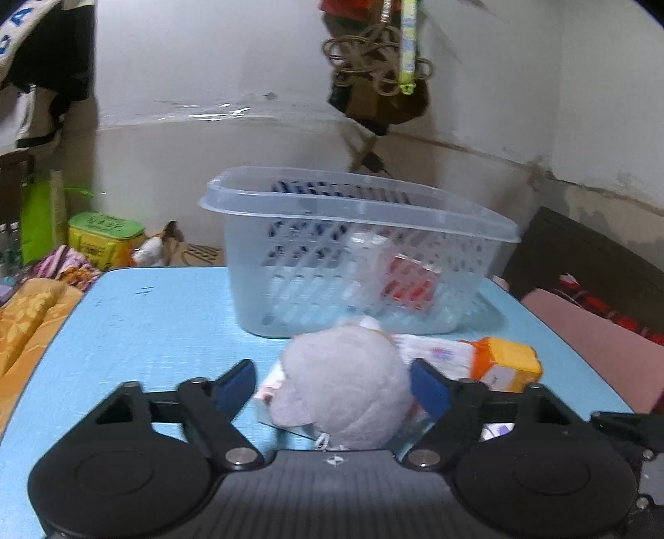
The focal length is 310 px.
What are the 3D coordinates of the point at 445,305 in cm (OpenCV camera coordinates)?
(10.8, 1.2, 28.2)

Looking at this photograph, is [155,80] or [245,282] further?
[155,80]

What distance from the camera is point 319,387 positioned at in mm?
123

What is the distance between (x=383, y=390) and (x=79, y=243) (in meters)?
1.013

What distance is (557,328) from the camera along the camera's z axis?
2.225 feet

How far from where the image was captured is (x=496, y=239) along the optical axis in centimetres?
23.1

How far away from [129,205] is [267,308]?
3.026 ft

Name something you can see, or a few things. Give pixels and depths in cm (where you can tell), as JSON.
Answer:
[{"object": "blue table", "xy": [157, 328], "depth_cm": 24.6}, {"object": "clear plastic basket", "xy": [415, 216]}, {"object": "wall", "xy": [277, 55], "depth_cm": 72.7}, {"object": "pale plush toy", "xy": [344, 385], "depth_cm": 12.3}, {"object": "pink cushion", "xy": [593, 340], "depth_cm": 58.1}]

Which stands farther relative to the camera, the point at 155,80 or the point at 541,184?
the point at 541,184

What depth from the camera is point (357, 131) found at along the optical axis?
89.1 centimetres

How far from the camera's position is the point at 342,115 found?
33.76 inches

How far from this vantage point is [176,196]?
0.875 meters

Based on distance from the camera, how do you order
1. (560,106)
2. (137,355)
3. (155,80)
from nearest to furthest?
(137,355), (155,80), (560,106)

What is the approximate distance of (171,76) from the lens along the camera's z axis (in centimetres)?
68.5

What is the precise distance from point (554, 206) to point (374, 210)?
127.4cm

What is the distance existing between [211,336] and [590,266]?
3.784ft

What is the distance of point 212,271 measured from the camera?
1.154 ft

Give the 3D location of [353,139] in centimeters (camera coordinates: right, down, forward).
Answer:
(7.0, -49.3, 90.1)
